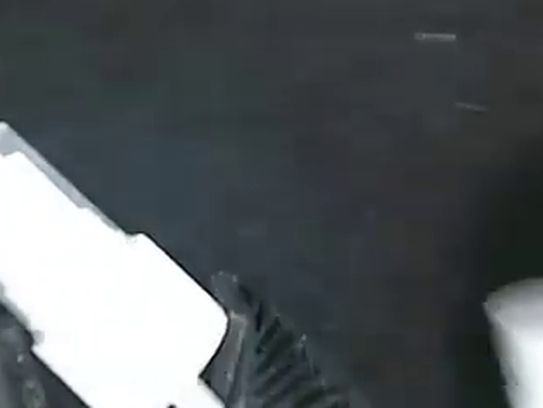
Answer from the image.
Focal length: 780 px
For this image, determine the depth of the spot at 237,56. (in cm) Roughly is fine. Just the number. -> 13
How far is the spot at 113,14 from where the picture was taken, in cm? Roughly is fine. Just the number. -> 12
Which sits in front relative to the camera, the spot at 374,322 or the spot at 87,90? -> spot at 87,90
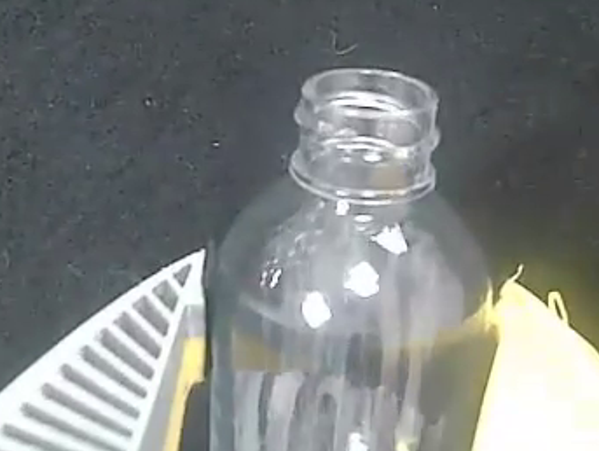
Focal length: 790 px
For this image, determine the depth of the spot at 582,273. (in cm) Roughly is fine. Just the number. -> 18
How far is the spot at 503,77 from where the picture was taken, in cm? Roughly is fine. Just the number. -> 18
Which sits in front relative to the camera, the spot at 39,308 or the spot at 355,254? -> spot at 355,254
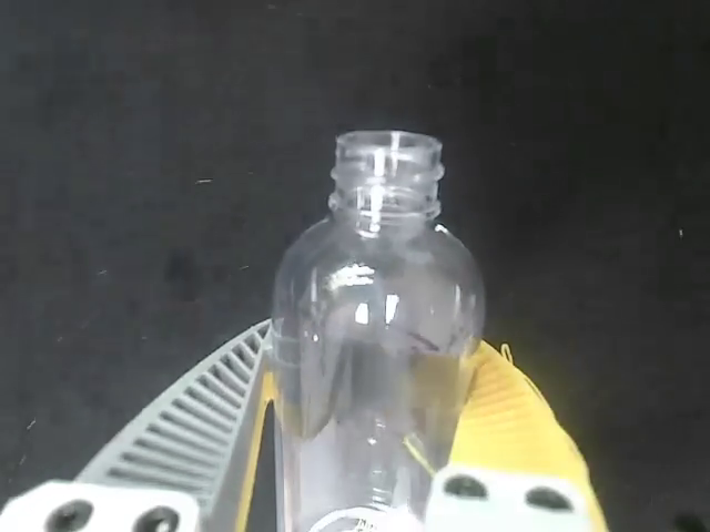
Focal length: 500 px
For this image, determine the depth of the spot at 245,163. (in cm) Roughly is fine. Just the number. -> 15
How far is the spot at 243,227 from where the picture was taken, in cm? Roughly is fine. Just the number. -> 16
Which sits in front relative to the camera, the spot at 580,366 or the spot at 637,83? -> spot at 637,83
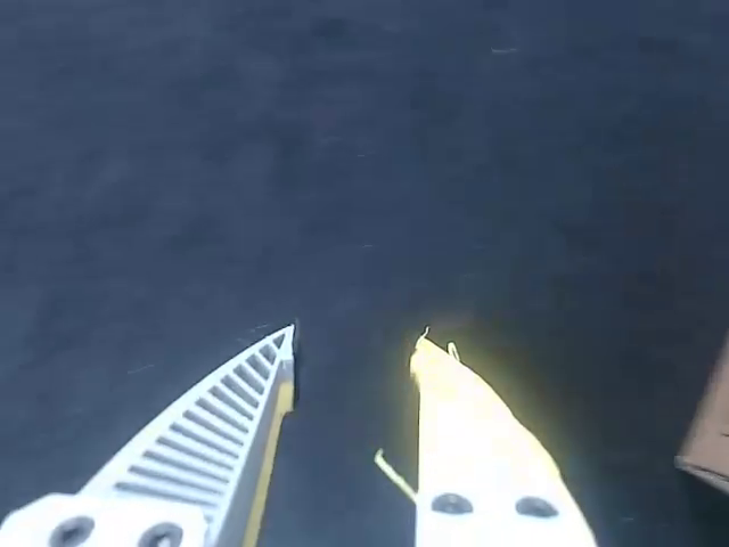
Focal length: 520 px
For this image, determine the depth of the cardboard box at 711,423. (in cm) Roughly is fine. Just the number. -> 19
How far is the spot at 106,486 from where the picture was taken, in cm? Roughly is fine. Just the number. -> 8
